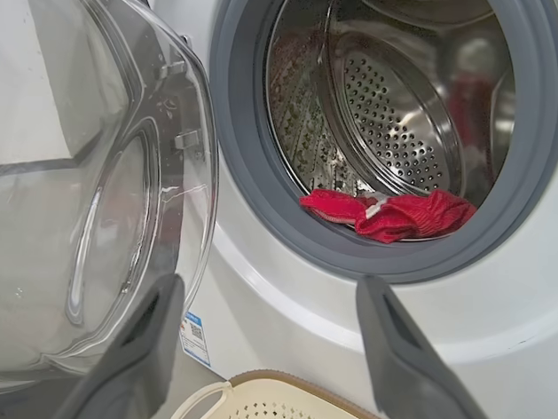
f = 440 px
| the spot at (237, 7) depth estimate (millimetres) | 409 |
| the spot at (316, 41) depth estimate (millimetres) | 664 |
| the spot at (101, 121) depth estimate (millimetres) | 252 |
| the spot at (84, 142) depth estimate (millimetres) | 242 |
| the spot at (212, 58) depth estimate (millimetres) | 450 |
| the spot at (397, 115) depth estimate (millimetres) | 706 |
